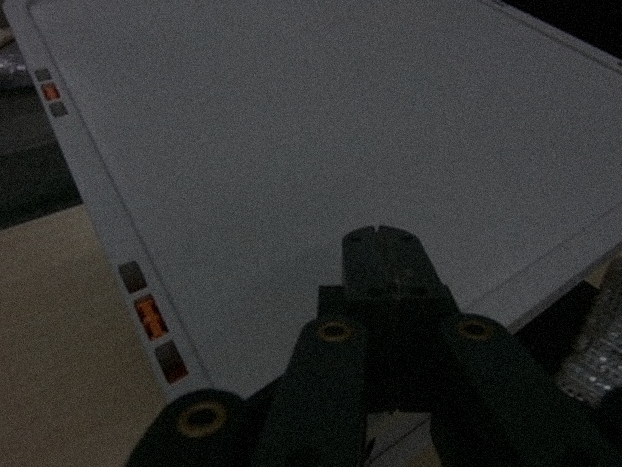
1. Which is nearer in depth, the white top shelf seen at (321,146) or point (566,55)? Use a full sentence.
Between the white top shelf seen at (321,146) and point (566,55), the one closer to the camera is the white top shelf seen at (321,146).
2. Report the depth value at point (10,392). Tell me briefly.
Measured from the camera, point (10,392) is 26.0 cm away.
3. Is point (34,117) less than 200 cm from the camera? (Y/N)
Y.
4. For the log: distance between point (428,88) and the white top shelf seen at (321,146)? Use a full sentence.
Taking depth into account, point (428,88) and the white top shelf seen at (321,146) are 6.0 cm apart.
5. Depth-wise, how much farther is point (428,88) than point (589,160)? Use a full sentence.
From the viewpoint, point (428,88) is farther than point (589,160) by approximately 3.2 cm.
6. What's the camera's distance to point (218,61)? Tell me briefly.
From the lens, point (218,61) is about 19.1 cm away.
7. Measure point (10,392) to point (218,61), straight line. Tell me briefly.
As the crow flies, point (10,392) to point (218,61) is 22.7 cm.
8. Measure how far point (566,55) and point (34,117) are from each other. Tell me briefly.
The straight-line distance between point (566,55) and point (34,117) is 163.7 cm.
